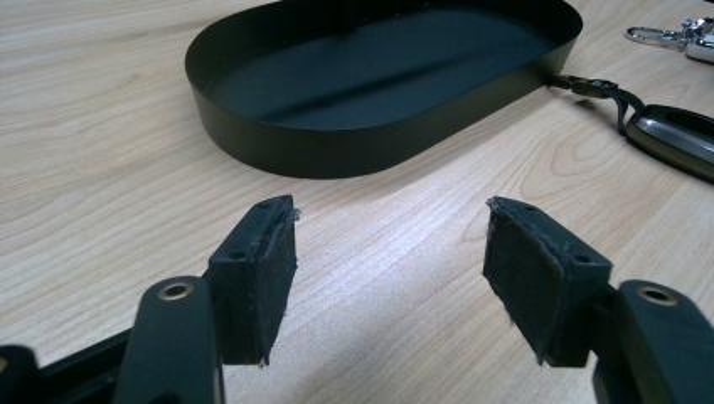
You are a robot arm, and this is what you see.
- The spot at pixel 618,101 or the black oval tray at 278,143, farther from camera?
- Farther: the spot at pixel 618,101
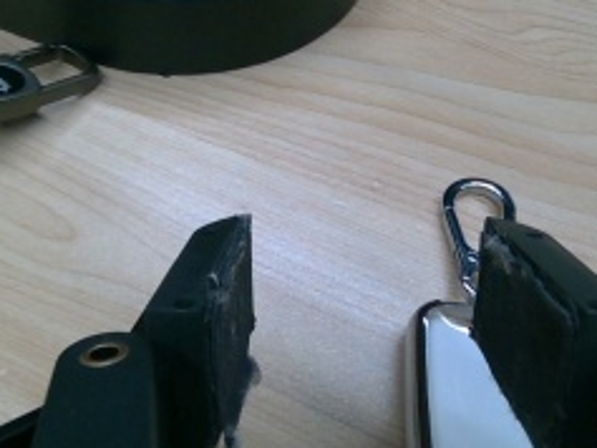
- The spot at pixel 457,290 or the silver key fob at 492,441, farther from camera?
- Farther: the spot at pixel 457,290
